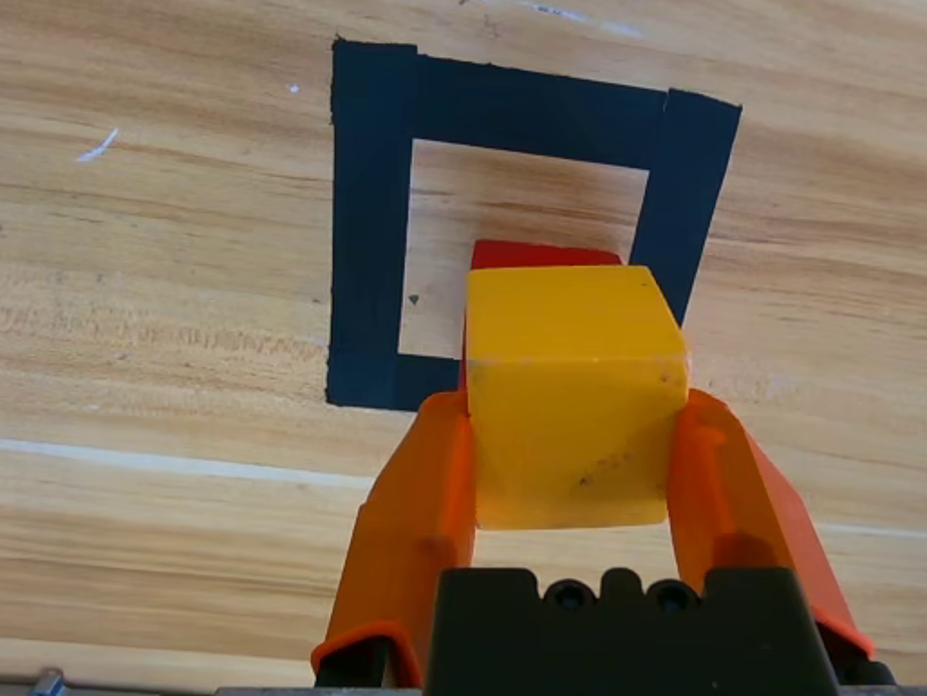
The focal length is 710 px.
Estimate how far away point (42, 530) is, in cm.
23.7
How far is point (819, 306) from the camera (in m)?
0.209
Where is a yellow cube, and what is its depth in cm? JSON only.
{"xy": [579, 355], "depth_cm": 12.8}
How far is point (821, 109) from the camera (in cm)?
18.2
